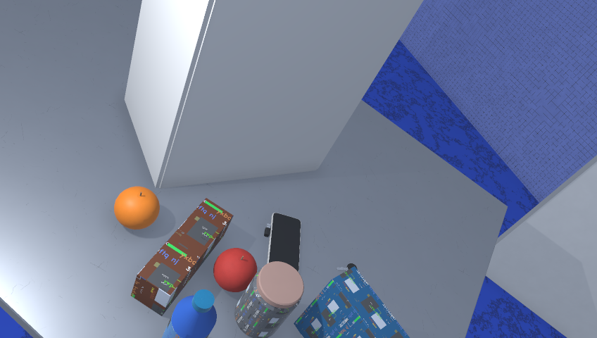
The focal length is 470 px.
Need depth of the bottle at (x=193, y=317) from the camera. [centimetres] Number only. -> 67.8
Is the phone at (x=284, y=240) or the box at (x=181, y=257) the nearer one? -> box
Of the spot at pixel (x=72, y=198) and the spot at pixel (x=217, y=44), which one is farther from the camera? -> spot at pixel (x=72, y=198)
